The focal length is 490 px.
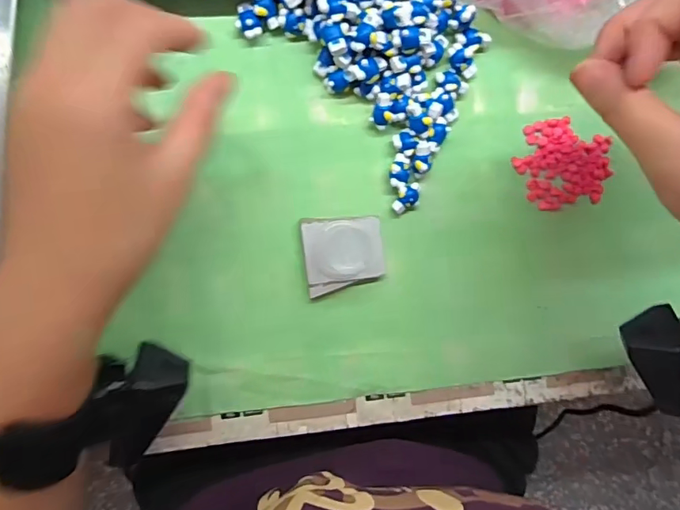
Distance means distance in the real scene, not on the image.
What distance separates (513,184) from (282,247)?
0.160m

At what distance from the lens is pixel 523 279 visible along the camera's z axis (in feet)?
1.086

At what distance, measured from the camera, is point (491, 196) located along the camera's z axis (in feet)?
1.067

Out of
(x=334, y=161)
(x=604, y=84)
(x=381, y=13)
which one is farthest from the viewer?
(x=334, y=161)

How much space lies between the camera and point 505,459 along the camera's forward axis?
1.544 feet

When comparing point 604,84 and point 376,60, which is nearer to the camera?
point 604,84

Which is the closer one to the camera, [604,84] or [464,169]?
[604,84]

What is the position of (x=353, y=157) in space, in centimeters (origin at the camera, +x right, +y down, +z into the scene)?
(0.9, -6.3, 31.4)

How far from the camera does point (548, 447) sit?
3.644 feet

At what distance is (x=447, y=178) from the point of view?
1.056 feet

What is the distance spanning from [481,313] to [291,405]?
140 mm

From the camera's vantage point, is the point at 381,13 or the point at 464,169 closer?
the point at 381,13

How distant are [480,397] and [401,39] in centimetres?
23.5

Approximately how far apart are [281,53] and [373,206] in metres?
0.114

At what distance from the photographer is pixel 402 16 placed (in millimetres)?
278

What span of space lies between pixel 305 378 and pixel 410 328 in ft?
0.246

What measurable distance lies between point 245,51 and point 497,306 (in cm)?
23.4

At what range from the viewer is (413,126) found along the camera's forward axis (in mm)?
305

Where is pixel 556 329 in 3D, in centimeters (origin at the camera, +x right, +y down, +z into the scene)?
(14.9, 5.1, 33.5)

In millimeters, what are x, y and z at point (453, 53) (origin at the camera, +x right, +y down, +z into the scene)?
(72, -129, 310)

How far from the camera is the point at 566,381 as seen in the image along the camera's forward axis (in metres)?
0.337

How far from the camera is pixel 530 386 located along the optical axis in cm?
33.4

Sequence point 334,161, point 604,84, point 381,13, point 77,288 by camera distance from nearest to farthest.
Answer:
point 77,288, point 604,84, point 381,13, point 334,161
